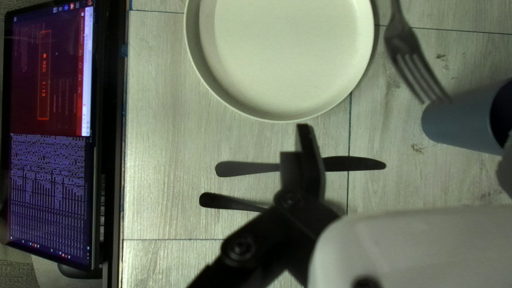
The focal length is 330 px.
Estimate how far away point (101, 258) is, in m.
0.433
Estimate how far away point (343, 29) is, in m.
0.464
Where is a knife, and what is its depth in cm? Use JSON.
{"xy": [356, 165], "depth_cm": 47.2}
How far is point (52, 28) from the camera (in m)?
0.459
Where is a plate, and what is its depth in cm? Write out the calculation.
Position in the image: (281, 38)
Opposite edges: (187, 46), (373, 46)
Apparent size = 373 - 187 = 186 px
True size ~ 24.6 cm
Distance from the camera = focal length * true size / apparent size = 330 * 24.6 / 186 = 43.6 cm
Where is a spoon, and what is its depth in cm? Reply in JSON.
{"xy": [226, 201], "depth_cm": 45.4}
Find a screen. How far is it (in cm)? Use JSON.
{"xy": [48, 62], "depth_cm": 46.1}
